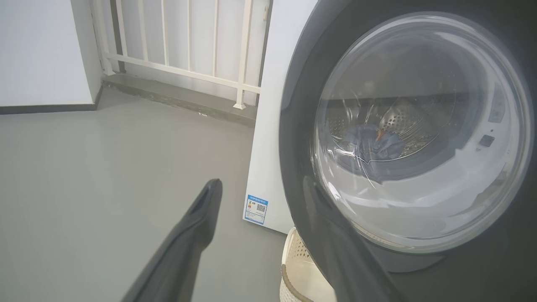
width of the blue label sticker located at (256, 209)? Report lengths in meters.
0.063 m
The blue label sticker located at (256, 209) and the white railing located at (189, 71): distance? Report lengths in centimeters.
99.6 cm
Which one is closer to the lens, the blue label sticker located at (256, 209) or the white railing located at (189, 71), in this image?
the blue label sticker
